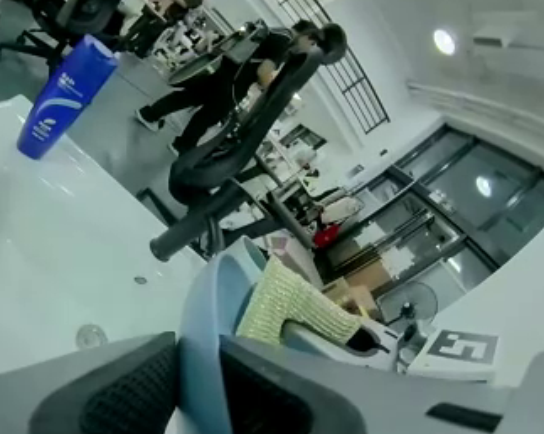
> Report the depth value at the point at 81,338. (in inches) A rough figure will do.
Approximately 8 inches.
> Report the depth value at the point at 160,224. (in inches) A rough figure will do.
Approximately 17 inches.
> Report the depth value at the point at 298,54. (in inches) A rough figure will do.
Approximately 30 inches.
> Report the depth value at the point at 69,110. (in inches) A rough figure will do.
Approximately 9 inches.
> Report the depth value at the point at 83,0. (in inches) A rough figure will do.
Approximately 28 inches.
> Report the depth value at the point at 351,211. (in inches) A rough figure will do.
Approximately 205 inches.
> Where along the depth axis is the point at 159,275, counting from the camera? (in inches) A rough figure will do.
Approximately 14 inches.
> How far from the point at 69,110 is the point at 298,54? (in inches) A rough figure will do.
Approximately 29 inches.
